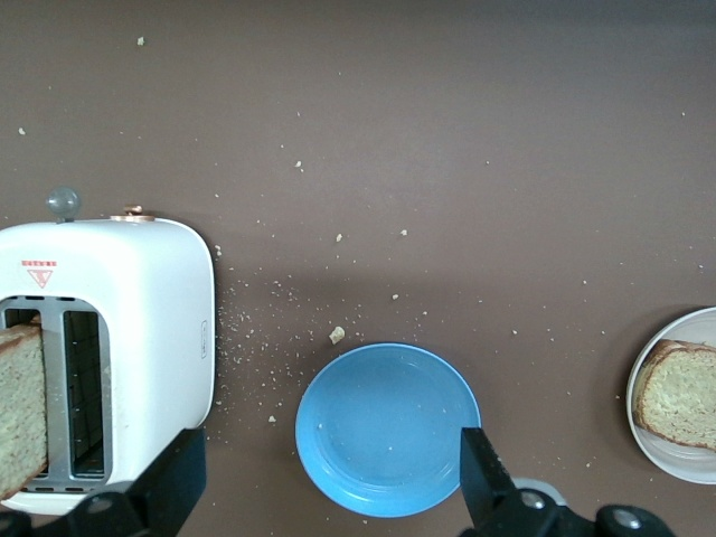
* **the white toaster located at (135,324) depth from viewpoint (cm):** 31.1
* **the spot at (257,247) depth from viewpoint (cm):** 45.8
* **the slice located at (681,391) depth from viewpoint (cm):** 45.2
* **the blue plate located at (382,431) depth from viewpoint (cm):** 47.9
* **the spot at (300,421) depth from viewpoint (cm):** 46.1
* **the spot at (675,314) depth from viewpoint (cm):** 46.6
